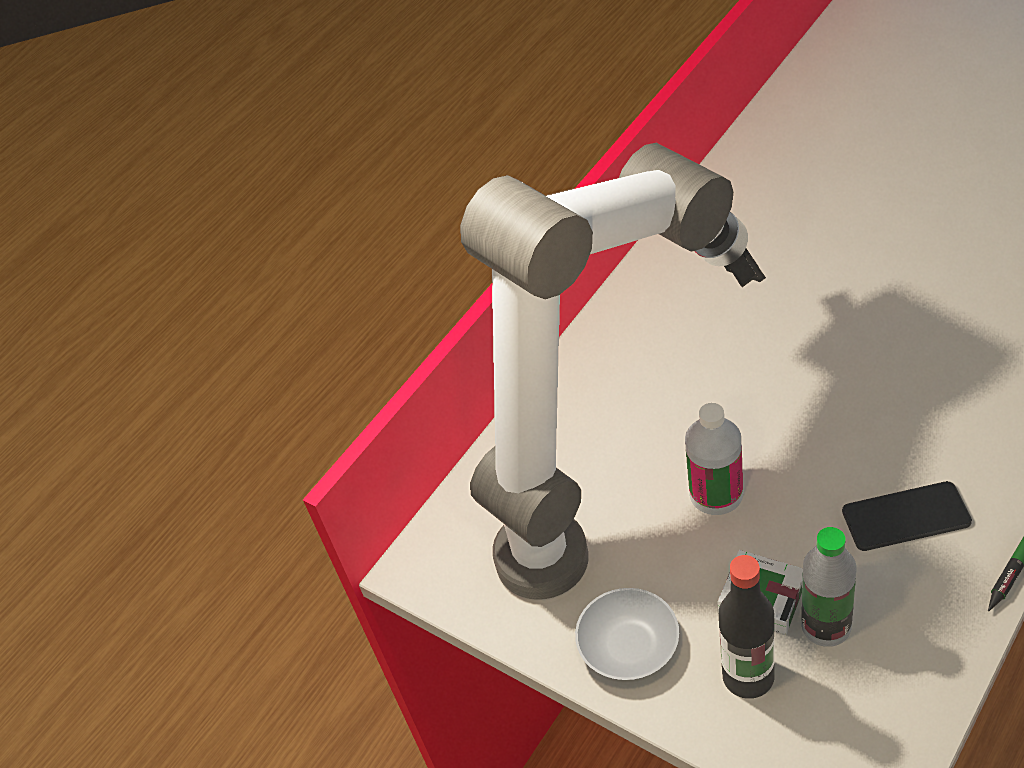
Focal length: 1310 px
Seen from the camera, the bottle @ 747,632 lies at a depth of 1.4m.
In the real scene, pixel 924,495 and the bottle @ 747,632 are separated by 0.4m, point to point.
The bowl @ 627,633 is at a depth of 1.6m.
